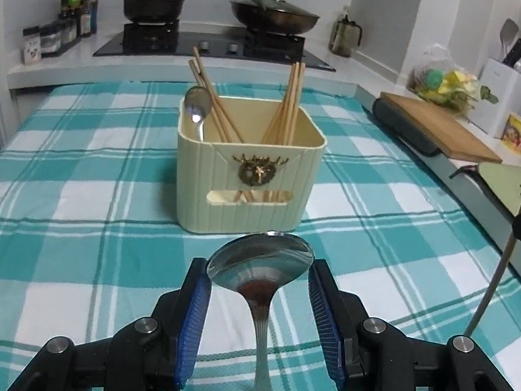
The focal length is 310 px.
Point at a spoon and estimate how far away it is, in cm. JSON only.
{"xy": [253, 265], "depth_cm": 11.1}
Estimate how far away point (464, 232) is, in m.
0.45
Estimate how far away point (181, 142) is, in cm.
29.4
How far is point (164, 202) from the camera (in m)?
0.39
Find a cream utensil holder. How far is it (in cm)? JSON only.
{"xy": [209, 167], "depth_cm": 30.3}
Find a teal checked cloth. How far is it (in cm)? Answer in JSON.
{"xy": [66, 240], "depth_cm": 30.7}
